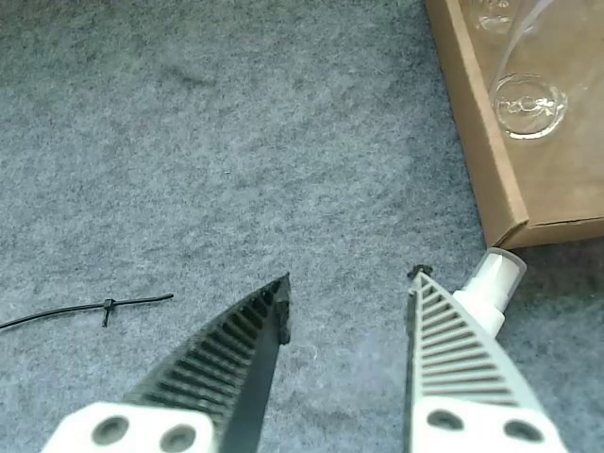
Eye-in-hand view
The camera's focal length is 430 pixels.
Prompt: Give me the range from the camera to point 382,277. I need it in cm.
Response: 19.9 centimeters.

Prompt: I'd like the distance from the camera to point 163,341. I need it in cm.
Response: 20.9 centimeters.

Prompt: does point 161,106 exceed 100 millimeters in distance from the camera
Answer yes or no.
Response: Yes.

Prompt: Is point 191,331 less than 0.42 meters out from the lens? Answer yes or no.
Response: Yes.

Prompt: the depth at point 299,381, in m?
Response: 0.192 meters.

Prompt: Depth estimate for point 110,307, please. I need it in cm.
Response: 21.7 centimeters.

